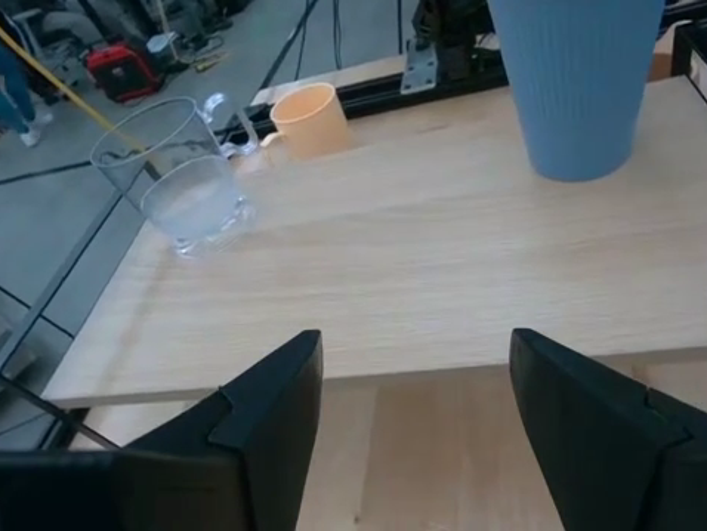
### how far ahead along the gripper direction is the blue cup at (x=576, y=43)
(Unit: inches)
5.0in

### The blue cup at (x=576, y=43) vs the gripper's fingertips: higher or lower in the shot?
Higher

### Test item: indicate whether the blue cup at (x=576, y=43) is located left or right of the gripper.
Right

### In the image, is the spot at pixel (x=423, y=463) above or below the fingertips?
Below

